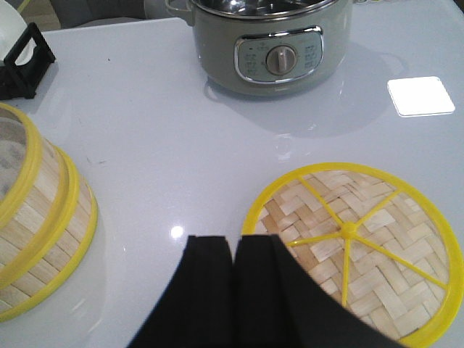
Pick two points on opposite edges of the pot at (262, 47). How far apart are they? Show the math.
Real size ≈ 21.9 cm
Edge pixels: (196, 47), (345, 47)
Size in pixels = 345 - 196 = 149 px
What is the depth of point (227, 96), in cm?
57.9
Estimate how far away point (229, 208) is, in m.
0.44
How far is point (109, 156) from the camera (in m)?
0.52
